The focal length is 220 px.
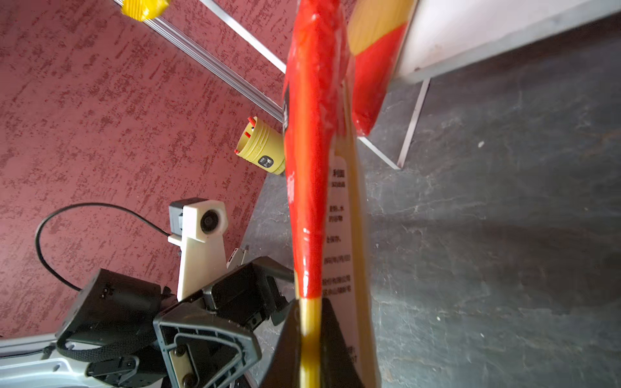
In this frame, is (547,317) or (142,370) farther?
(142,370)

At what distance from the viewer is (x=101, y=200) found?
598 mm

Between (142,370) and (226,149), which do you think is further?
(226,149)

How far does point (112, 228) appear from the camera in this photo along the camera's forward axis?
1.997 feet

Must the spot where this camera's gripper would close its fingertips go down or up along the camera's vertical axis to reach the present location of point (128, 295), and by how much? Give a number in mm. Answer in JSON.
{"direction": "down", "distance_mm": 46}

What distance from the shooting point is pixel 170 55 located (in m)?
0.71

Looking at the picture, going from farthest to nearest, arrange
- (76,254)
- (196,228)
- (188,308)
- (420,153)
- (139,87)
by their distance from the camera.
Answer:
(139,87) > (76,254) > (420,153) > (196,228) > (188,308)

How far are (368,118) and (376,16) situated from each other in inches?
4.20

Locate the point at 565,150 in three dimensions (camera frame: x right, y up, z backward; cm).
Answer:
(25.0, 3.4, -21.0)

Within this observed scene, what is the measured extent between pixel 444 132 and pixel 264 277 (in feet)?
1.01

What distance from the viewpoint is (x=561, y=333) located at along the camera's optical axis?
171mm

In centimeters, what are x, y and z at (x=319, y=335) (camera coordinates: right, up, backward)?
(0.4, -4.5, -7.1)

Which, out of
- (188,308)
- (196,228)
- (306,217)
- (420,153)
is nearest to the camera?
(306,217)

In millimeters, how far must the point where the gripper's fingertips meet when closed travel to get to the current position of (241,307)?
152

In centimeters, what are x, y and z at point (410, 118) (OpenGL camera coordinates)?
(18.0, 11.4, -37.9)

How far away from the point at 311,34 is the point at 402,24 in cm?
15.9

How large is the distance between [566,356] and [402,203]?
0.20 meters

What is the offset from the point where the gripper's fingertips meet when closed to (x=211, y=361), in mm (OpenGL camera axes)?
(-71, -72, -70)

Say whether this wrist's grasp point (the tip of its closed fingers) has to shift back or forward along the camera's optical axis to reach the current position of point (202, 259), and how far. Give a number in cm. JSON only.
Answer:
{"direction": "forward", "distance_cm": 11.2}

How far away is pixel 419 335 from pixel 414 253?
0.09 meters

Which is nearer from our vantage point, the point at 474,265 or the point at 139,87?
the point at 474,265

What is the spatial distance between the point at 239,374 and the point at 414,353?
199 millimetres

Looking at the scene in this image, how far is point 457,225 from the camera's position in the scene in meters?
0.26

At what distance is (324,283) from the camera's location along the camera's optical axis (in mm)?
81

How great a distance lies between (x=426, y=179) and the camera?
1.022ft

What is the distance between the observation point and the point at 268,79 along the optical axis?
0.78m

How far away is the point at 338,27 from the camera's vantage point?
0.260 feet
